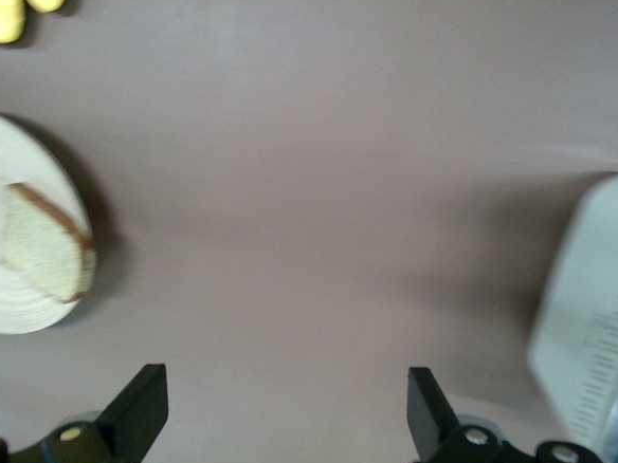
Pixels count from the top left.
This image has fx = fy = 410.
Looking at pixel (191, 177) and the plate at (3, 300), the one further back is the plate at (3, 300).
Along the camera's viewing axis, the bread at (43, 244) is 0.50 meters out.
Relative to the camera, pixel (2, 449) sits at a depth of 0.11 meters.
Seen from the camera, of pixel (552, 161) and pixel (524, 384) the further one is pixel (524, 384).
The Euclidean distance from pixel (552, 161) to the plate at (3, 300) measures 0.71 meters.
